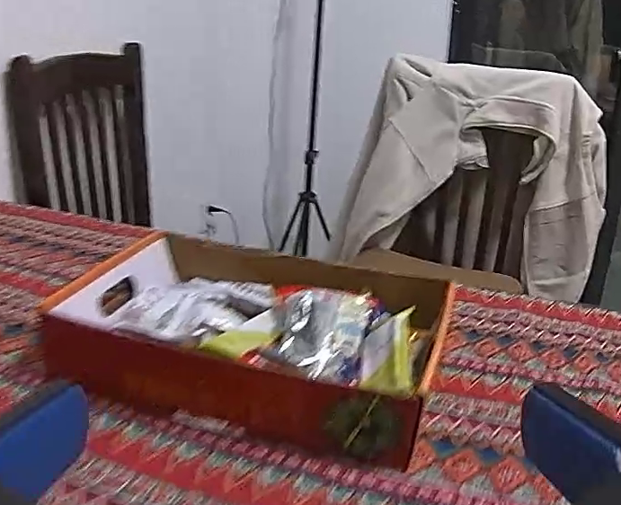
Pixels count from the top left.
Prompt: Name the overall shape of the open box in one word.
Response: Rectangular

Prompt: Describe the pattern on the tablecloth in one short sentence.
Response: It has colourful stripes filled with geometric shapes such as diamonds and zigzags.

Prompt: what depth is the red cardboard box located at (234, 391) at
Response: 0.49 m.

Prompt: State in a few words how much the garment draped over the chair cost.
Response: Can't tell from the photo

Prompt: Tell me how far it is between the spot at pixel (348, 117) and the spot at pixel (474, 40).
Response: 0.49 m.

